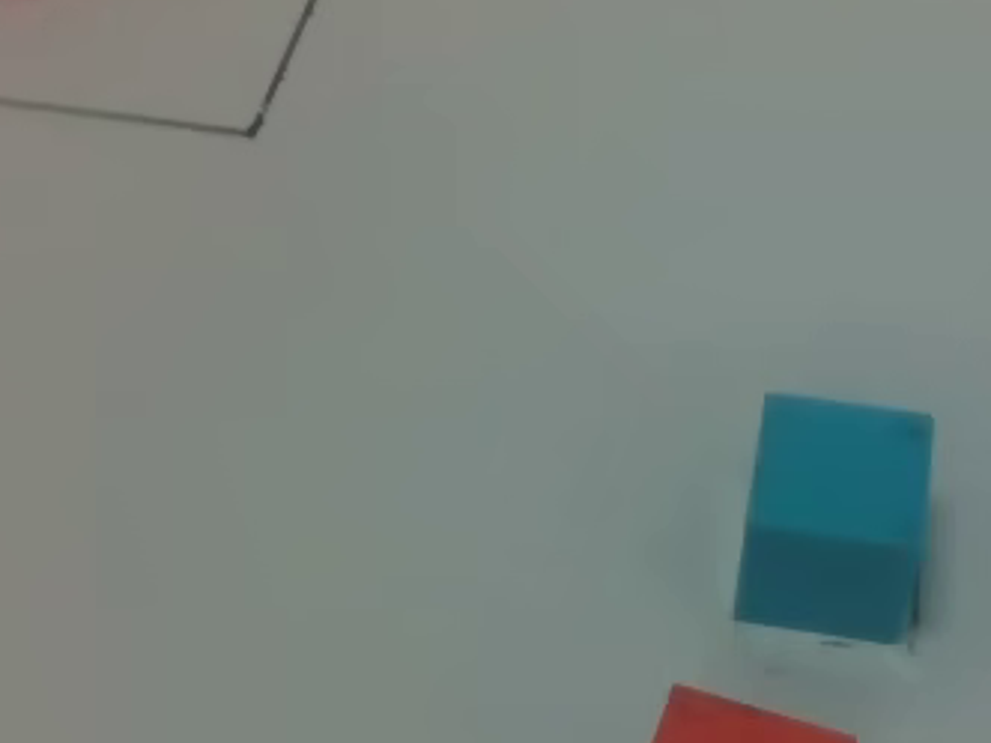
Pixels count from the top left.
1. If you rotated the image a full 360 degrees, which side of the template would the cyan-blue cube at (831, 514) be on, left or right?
Right.
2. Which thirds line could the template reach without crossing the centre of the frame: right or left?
Left.
